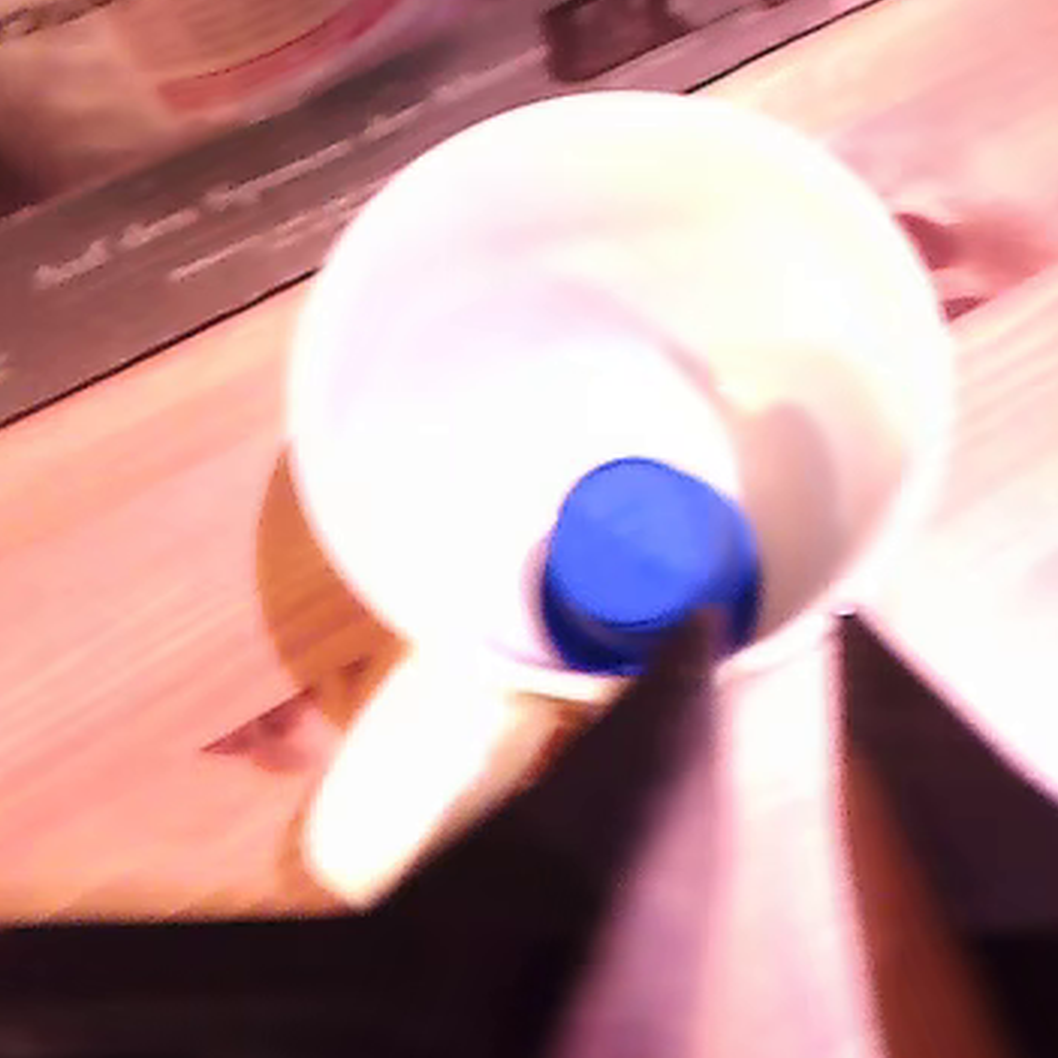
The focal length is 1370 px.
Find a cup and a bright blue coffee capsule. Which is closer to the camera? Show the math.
Cup: at (610, 275), depth ≈ 22.1 cm
Bright blue coffee capsule: at (652, 547), depth ≈ 19.5 cm
Comparison: 19.5 < 22.1
Answer: bright blue coffee capsule
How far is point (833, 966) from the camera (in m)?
0.217
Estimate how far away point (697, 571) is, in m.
0.193
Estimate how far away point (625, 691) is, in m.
0.112
